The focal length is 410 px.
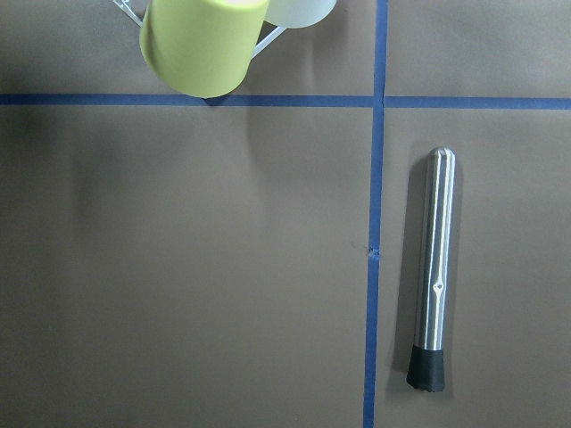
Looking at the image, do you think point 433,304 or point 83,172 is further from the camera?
point 83,172

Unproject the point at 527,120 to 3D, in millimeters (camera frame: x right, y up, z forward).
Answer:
(210, 83, 360)

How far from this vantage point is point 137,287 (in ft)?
1.259

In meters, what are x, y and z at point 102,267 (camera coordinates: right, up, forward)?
(-0.170, -0.048, 0.384)

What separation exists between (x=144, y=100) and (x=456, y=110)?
27.5 cm

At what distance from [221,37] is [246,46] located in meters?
0.024

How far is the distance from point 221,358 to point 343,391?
11.6cm

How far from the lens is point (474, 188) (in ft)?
1.199

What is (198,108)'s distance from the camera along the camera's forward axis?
37.1 cm

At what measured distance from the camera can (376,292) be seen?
1.230 ft

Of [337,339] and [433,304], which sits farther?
[337,339]

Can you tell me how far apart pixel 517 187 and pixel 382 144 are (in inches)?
4.90

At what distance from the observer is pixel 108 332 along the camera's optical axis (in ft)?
1.272

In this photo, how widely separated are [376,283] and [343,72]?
190mm

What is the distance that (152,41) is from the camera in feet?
0.839

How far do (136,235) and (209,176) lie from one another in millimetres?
87

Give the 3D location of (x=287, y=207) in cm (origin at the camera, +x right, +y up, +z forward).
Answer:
(0.2, 0.8, 37.4)

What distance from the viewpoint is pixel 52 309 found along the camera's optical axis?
0.389 m

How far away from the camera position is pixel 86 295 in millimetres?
386

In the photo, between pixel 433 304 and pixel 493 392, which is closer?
pixel 433 304

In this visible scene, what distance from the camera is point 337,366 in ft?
1.250
